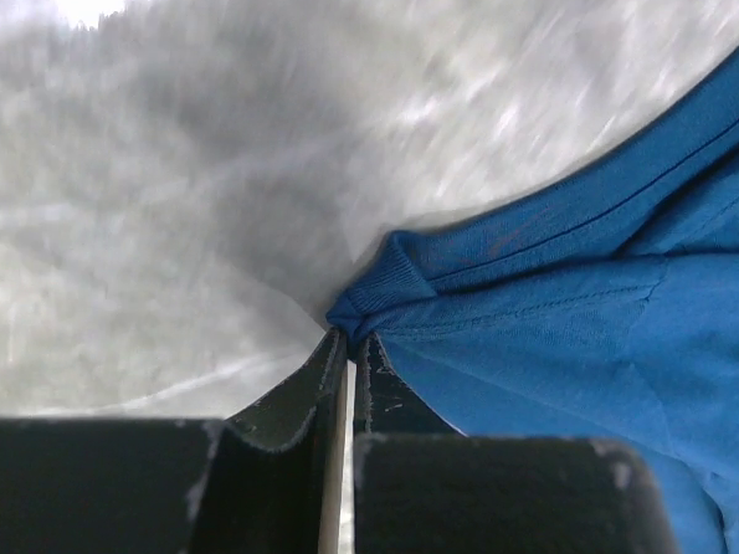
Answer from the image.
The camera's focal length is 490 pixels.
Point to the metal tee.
This image doesn't seem to have a metal tee in it.
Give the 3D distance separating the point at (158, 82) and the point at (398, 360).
10.5 cm
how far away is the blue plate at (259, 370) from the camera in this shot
This photo doesn't show any blue plate.
